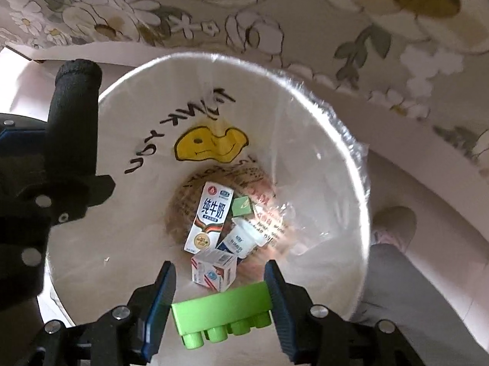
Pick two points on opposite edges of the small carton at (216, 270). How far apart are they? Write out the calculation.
Physical size: about 6.8 cm
Edges: (191, 268), (236, 272)
Size in the image = sqrt((236 - 191)^2 + (272 - 268)^2) = 45 px
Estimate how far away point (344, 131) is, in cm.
11.5
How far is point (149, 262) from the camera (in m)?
0.31
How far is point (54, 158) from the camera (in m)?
0.10
